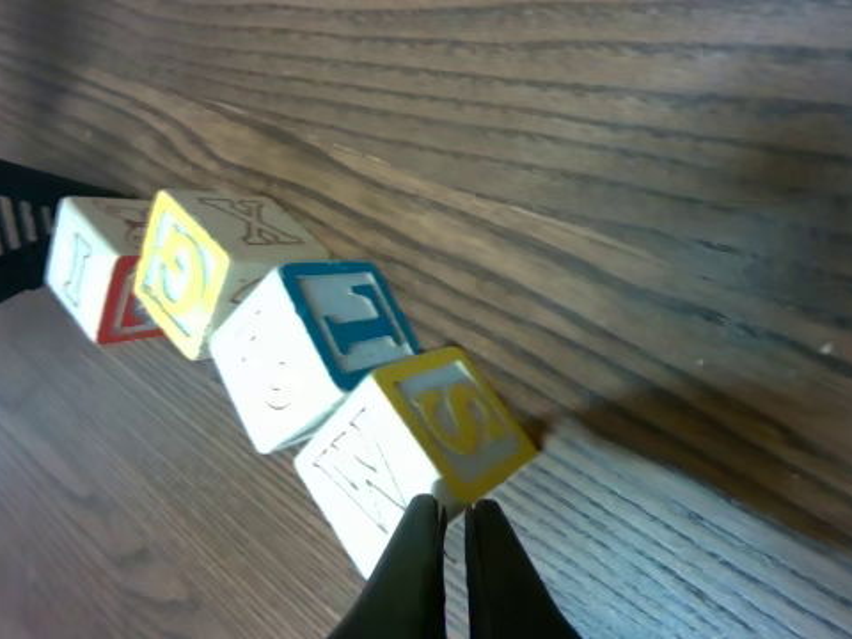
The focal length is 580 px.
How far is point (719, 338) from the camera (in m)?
0.100
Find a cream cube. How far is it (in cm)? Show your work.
Location: (98, 229)
Edges: (93, 198), (107, 343)
Span in the image = √((107 − 93)² + (343 − 198)²) = 146 px
True span ≈ 4.0 cm
Distance from the camera = focal length × true span / span in the image = 580 × 4.0 / 146 = 15.9 cm
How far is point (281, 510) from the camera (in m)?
0.170
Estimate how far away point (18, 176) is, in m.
0.167
